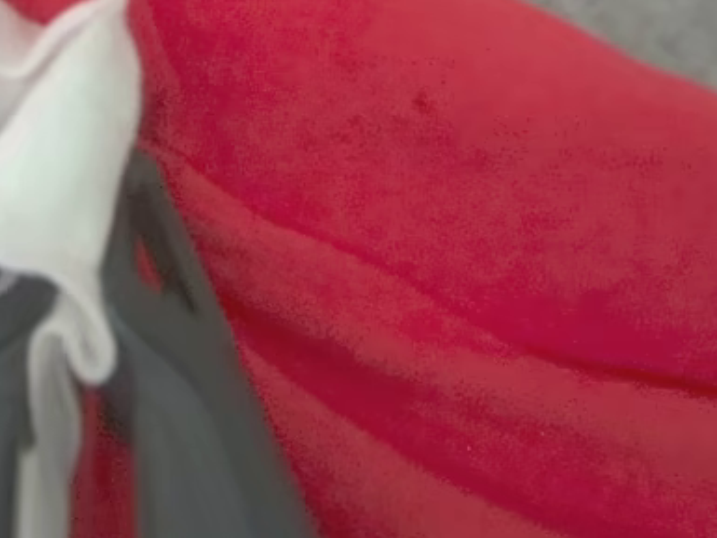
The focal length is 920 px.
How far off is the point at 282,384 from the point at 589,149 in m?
0.04

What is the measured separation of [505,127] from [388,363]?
29 mm

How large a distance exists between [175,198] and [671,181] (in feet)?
0.18

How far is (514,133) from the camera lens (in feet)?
0.36

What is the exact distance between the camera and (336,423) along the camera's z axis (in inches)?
4.20

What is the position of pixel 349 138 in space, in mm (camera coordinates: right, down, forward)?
(-1, -14, 104)

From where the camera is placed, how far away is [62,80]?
8.6 centimetres

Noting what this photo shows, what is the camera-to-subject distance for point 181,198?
0.10m

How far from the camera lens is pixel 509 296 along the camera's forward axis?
0.11m

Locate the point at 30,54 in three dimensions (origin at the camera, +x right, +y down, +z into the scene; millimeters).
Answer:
(-33, -22, 89)

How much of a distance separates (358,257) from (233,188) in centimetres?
1.6

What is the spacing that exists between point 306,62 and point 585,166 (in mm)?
33

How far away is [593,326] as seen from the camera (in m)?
0.12

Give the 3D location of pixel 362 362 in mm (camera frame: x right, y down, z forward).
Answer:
(0, 10, 105)

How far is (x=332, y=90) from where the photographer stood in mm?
102

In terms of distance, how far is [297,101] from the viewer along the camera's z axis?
0.333 ft

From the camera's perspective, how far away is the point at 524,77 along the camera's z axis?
107mm
